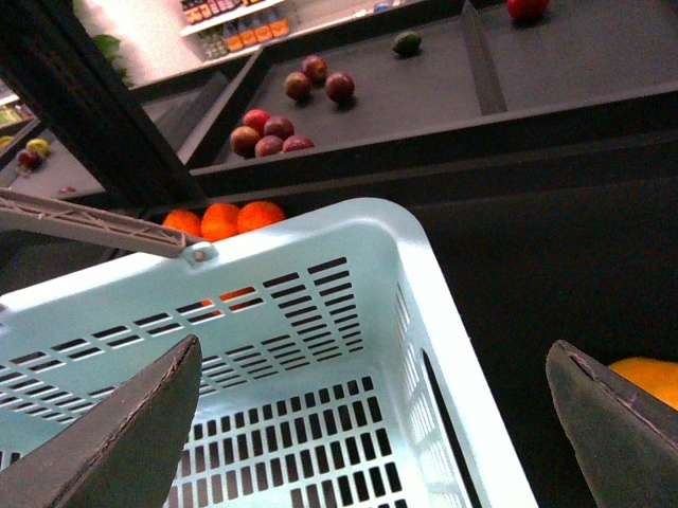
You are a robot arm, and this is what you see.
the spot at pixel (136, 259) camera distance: 25.4 cm
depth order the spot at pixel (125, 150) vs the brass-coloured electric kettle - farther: not found
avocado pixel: (407, 42)
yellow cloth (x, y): no yellow cloth visible
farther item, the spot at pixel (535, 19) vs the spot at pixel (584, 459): the spot at pixel (535, 19)
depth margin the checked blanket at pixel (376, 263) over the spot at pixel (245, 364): no checked blanket visible
